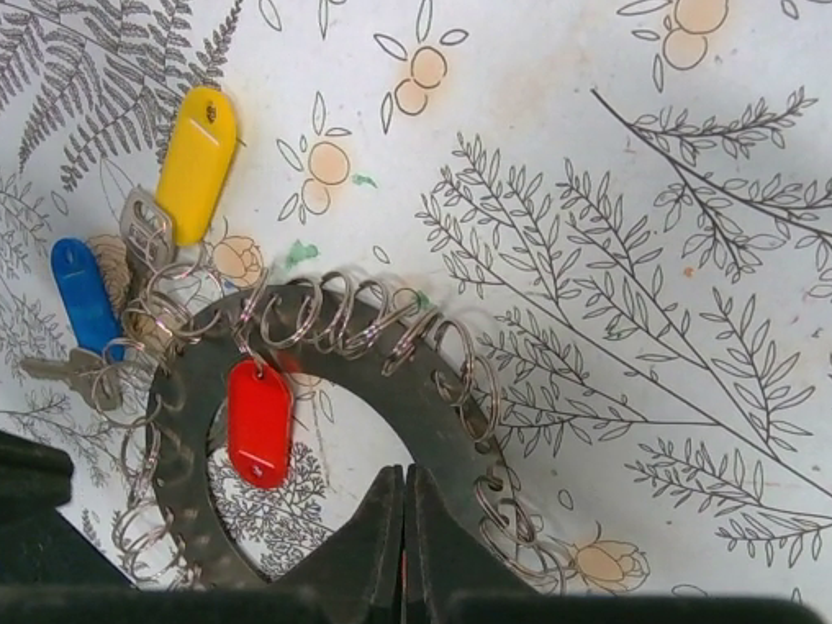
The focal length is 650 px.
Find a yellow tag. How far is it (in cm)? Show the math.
Position in the image: (202, 148)
Edge pixels: (175, 237), (218, 92)
Size in the image = √((218 - 175)² + (237 - 92)²) = 151 px
True size ≈ 4.5 cm
Depth = focal length · true size / size in the image = 650 · 4.5 / 151 = 19.4 cm
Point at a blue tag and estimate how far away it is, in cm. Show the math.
Position in the image: (74, 266)
Edge pixels: (65, 239), (103, 347)
Size in the image = √((103 - 65)² + (347 - 239)²) = 114 px
True size ≈ 3.9 cm
Depth = focal length · true size / size in the image = 650 · 3.9 / 114 = 22.2 cm
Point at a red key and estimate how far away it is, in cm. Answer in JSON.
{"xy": [259, 393], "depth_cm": 20.4}
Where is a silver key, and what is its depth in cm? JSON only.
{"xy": [77, 372], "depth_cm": 24.4}
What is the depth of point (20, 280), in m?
0.243
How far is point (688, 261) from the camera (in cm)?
14.5
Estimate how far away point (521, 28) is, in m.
0.145
